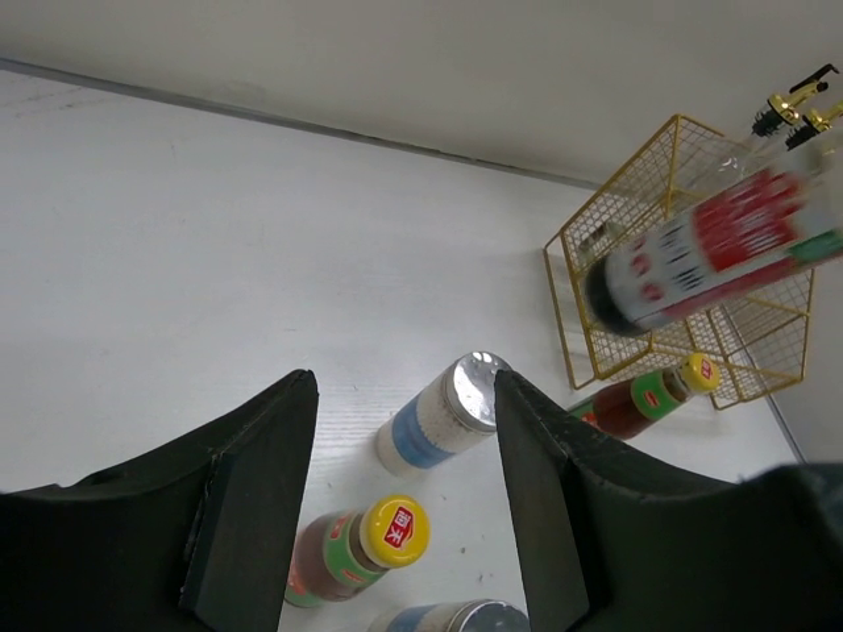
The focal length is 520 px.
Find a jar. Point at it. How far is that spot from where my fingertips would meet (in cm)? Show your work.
Where the fingertips would meet: pixel (405, 379), depth ≈ 14.9 cm
Jar: pixel (347, 549), depth ≈ 26.2 cm
Forward = object depth - fingertip depth = 26.2 - 14.9 = 11.3 cm
Right of the fingertips ≈ -3.4 cm
Down from the fingertips ≈ 9.9 cm
Distance = √(forward² + right² + down²) = √(11.3² + (-3.4)² + 9.9²) = 15.4 cm
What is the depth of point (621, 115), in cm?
75.0
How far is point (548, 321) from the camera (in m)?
0.636
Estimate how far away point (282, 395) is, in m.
0.118
